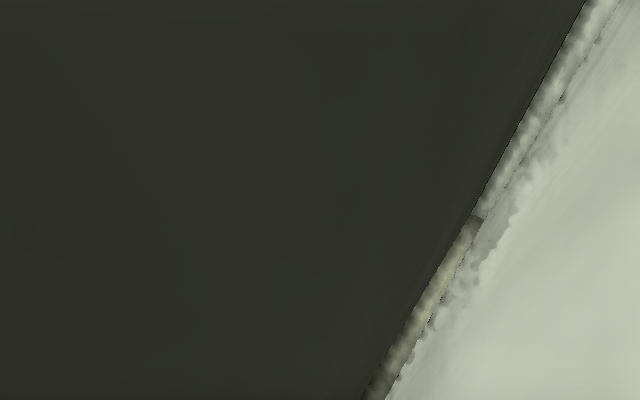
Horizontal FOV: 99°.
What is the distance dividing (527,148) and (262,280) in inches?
74.69

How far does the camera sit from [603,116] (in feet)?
0.866

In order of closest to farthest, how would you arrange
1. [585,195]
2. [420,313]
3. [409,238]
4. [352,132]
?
1. [352,132]
2. [585,195]
3. [409,238]
4. [420,313]

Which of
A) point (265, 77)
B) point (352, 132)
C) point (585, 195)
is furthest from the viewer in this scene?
point (585, 195)

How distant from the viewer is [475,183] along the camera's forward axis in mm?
842

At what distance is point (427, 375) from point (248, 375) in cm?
40.9

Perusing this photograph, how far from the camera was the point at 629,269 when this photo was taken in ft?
0.323

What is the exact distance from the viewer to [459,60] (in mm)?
165

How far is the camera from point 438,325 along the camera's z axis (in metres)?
0.750

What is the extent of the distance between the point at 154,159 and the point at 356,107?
2.69 inches

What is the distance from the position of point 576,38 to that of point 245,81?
5.506 feet

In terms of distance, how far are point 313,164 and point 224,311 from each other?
0.057 meters

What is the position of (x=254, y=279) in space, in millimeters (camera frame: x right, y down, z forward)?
(-23, 28, 95)

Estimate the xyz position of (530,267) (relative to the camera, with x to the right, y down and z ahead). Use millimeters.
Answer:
(168, 54, 218)

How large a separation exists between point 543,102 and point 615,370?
1.727 metres

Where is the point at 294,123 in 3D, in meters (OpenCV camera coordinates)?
(-0.007, -0.021, 0.075)

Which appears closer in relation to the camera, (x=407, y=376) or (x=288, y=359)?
(x=288, y=359)

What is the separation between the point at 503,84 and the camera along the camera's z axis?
35.3 centimetres

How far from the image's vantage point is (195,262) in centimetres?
7.0

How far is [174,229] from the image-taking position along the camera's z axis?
2.37 inches

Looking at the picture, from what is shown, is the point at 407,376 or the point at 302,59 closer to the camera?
the point at 302,59

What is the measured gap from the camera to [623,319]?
0.287ft

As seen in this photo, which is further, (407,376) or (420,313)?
(420,313)
